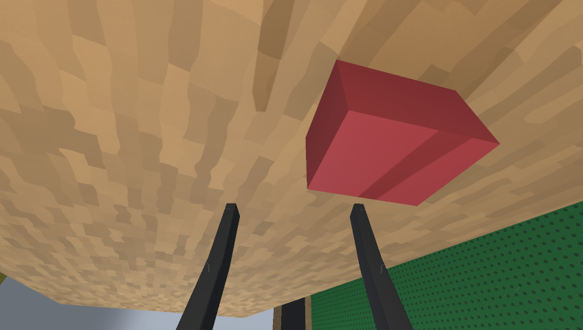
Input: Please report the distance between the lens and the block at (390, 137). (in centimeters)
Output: approx. 8.4 cm
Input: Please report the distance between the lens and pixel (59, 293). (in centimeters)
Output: approx. 53.1 cm
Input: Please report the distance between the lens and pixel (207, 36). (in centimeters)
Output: approx. 9.3 cm
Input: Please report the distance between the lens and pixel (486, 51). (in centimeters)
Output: approx. 9.6 cm
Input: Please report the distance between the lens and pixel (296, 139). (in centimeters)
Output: approx. 13.7 cm
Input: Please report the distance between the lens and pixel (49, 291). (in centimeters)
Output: approx. 52.0 cm
